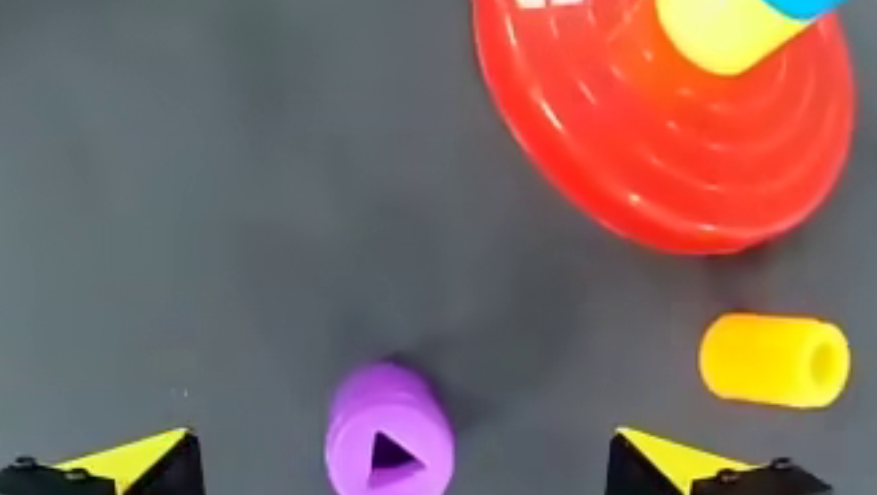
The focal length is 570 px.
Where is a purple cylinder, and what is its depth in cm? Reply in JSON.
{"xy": [389, 432], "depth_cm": 12.5}
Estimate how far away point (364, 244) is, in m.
0.18
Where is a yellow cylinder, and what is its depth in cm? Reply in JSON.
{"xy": [758, 359], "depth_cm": 15.8}
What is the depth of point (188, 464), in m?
0.10
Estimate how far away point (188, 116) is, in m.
0.18
